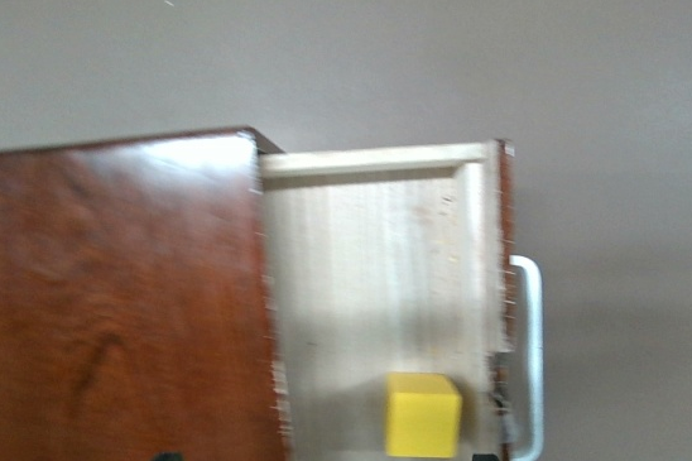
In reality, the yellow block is 0.052 meters wide.
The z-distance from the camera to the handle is 0.380 meters.
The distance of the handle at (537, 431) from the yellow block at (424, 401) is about 0.102 meters.
